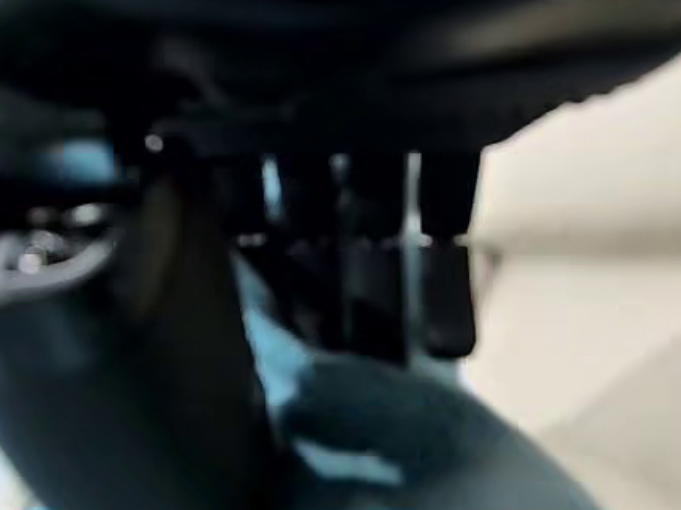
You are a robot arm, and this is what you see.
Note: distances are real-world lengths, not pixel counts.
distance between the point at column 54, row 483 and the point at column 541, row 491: 3.0 in
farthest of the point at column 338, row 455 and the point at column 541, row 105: The point at column 338, row 455
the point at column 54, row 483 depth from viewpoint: 2.5 in
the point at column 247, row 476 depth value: 2.9 in
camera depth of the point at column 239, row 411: 2.8 in
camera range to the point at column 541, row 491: 3.4 in
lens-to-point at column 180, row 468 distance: 2.6 in
